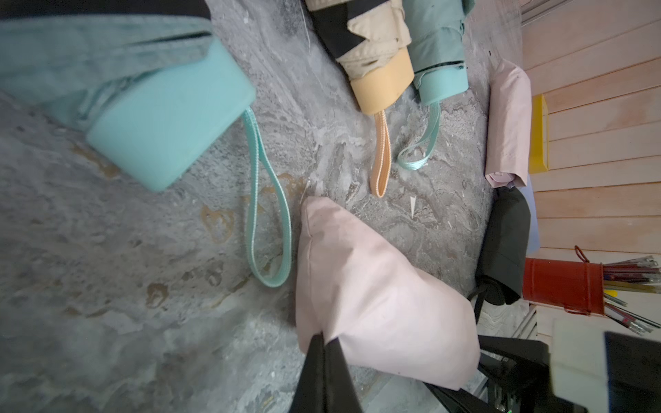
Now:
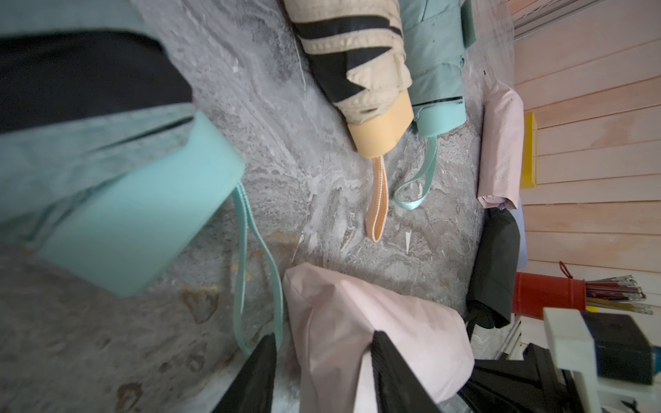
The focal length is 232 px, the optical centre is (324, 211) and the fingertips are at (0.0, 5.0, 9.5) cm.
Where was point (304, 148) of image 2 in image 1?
[309, 100]
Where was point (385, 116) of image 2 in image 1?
[385, 68]
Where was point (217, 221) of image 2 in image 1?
[231, 154]
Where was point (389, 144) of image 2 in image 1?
[390, 98]
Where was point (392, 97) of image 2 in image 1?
[391, 49]
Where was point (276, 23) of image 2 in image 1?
out of view
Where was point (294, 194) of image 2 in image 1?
[301, 142]
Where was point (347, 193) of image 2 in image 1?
[351, 149]
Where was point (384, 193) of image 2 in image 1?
[386, 149]
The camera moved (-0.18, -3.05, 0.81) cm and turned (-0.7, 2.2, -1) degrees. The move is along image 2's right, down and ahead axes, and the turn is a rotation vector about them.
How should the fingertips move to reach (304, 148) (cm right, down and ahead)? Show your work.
Match in image 1: (309, 100)
Lens distortion: small
Without the rotation = (309, 100) rotated by (0.7, -2.2, 1) degrees = (302, 96)
Shift in y = 96 - 148 = -52 px
Pixels from centre = 96 - 211 = -115 px
Depth = (focal length * move down - pixels from centre * move ahead) / shift = (232 * (-3.05) - (-115) * 0.81) / (-52) = (-707.6 - (-93.15)) / (-52) = -614.45 / (-52) = 11.8 cm
Right of the camera ~ -1.0 cm
Down from the camera ~ -3.0 cm
From the fingertips = (right, down, depth) - fingertips = (-1.0, -3.0, 11.8) - (0.0, 5.0, 9.5) = (-1.0, -8.0, 2.3) cm
If I closed now, would that point be between the fingertips? no
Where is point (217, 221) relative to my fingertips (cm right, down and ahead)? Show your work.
Match in image 1: (231, 154)
Lens distortion: small
Without the rotation = (231, 154) rotated by (0.7, -2.2, 1) degrees = (221, 148)
Shift in y = 148 - 221 = -73 px
Pixels from centre = 148 - 211 = -63 px
Depth = (focal length * move down - pixels from centre * move ahead) / shift = (232 * (-3.05) - (-63) * 0.81) / (-73) = (-707.6 - (-51.03)) / (-73) = -656.57 / (-73) = 9.0 cm
Right of the camera = (x - centre x) * depth / focal length = (217 - 324) * 9.0 / 232 = -4.2 cm
Down from the camera = (y - centre y) * depth / focal length = (221 - 211) * 9.0 / 232 = 0.4 cm
From the fingertips = (right, down, depth) - fingertips = (-4.2, 0.4, 9.0) - (0.0, 5.0, 9.5) = (-4.2, -4.6, -0.5) cm
If I closed now, would that point be between the fingertips? no
